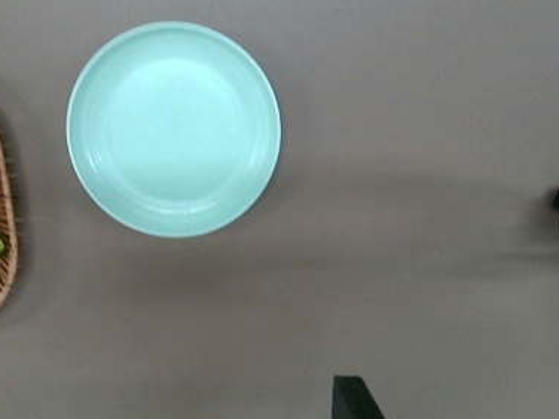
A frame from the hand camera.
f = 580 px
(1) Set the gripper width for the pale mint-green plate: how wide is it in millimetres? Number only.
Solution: 197
